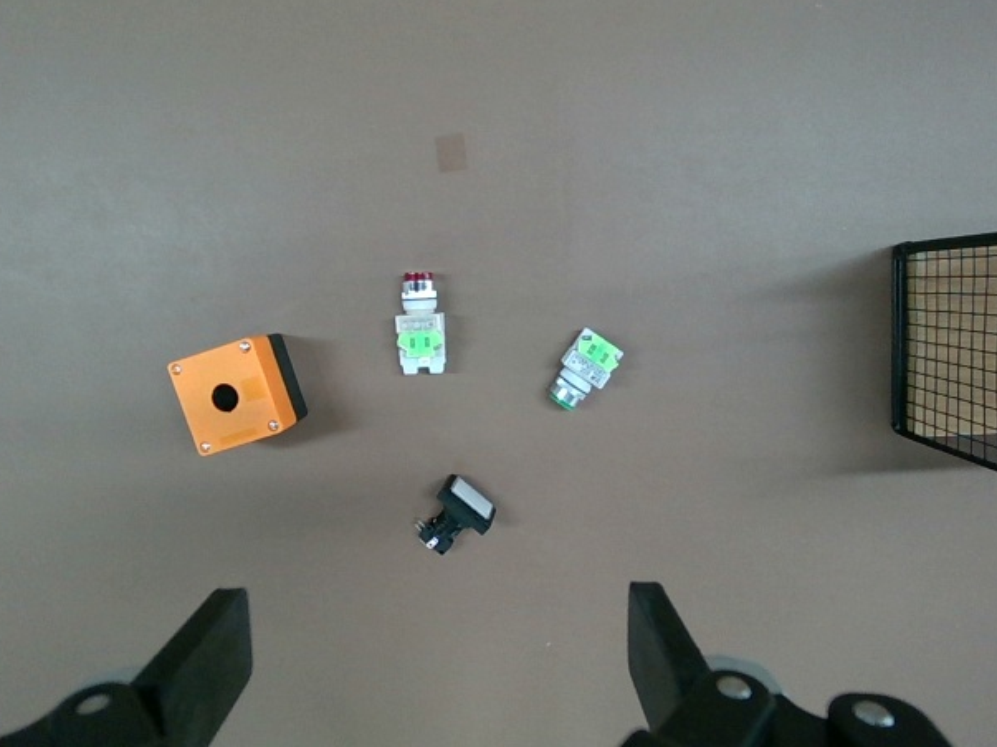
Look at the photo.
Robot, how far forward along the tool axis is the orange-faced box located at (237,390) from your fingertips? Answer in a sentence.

The approach depth from the fingertips to the orange-faced box located at (237,390) is about 0.326 metres.

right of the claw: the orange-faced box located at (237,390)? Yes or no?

No.

